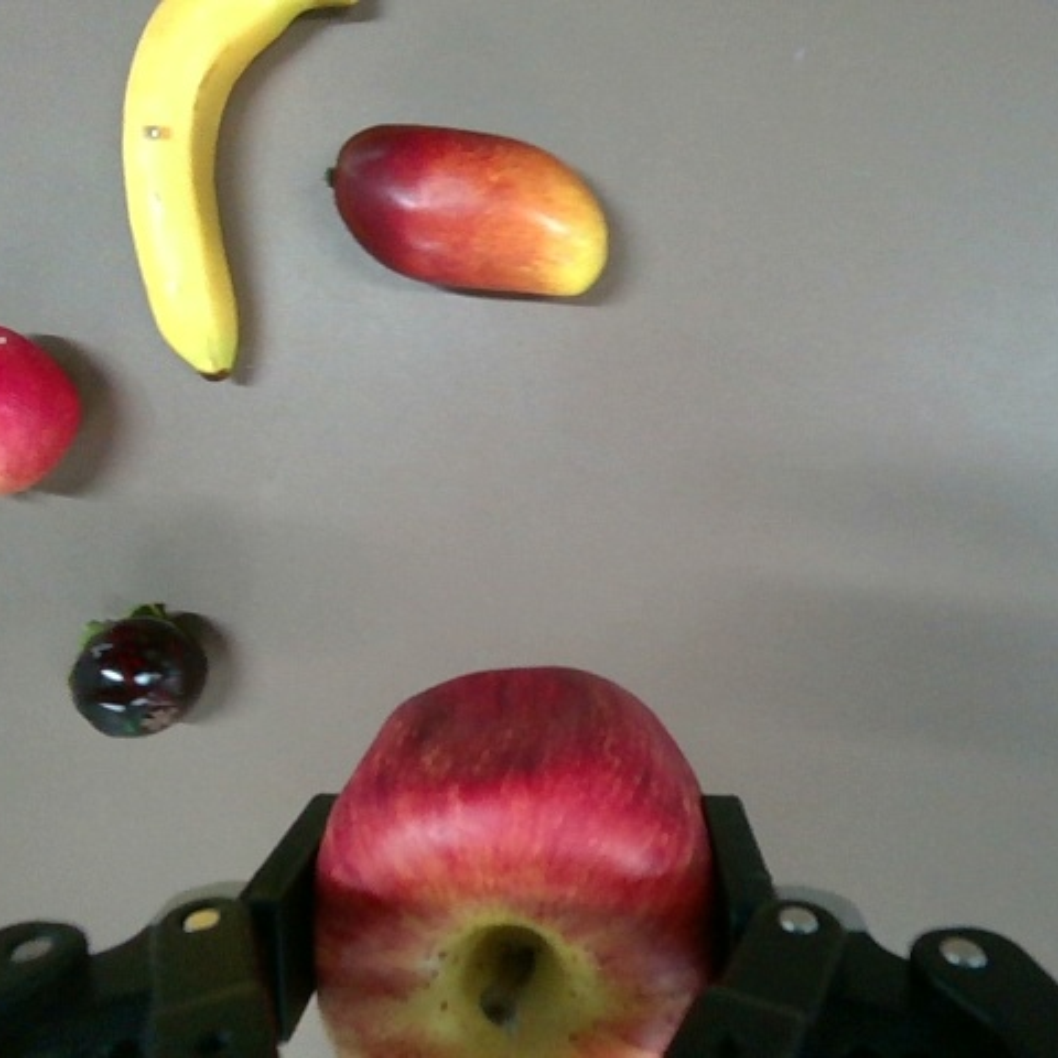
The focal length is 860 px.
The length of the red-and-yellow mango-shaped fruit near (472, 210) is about 12 cm.
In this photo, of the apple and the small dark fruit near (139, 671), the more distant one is the small dark fruit.
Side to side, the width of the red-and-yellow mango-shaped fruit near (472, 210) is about 6 cm.
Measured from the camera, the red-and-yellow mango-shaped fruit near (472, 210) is 35 cm away.
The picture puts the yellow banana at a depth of 37 cm.
